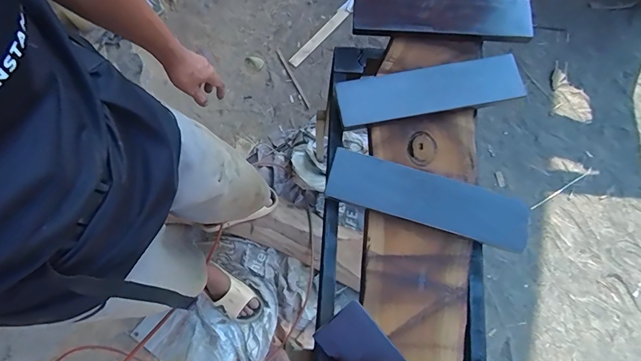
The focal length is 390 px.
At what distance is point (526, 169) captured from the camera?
141.4cm

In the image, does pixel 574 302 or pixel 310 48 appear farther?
pixel 310 48

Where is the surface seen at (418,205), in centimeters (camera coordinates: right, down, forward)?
(14.7, 3.7, 57.9)

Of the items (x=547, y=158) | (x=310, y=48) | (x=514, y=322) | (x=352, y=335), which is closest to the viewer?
(x=352, y=335)

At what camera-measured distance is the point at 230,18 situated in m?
1.555

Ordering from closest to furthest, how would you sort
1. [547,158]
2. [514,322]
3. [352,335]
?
[352,335]
[514,322]
[547,158]

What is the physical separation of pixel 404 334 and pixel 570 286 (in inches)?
41.10

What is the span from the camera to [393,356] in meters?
0.532

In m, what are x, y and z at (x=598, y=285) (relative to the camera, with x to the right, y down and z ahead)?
(0.929, 0.350, 1.290)

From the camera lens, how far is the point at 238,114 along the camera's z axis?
4.843 ft

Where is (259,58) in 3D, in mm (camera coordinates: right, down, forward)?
(-242, -482, 1525)

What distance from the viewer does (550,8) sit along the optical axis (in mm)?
1554

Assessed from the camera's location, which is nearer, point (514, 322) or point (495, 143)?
point (514, 322)

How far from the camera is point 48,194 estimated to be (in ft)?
1.005

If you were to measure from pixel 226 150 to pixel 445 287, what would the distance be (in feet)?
1.422

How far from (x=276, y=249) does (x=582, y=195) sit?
109.2 cm

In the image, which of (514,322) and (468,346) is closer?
(468,346)

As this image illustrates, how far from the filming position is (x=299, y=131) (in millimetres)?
1432

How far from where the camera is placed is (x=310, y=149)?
4.511 ft

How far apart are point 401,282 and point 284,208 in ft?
2.680

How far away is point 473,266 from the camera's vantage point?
1.947 feet

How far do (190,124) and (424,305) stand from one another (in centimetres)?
45.5

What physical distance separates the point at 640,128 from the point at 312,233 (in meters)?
1.258
